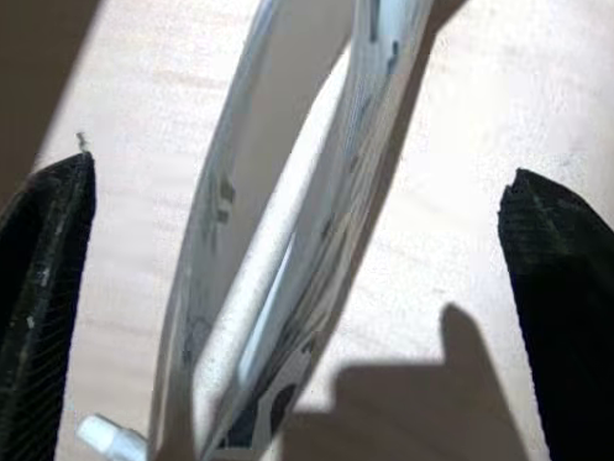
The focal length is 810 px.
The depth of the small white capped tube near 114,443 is 264 mm.
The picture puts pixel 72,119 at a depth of 292 mm.
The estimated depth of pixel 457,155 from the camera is 278 mm.
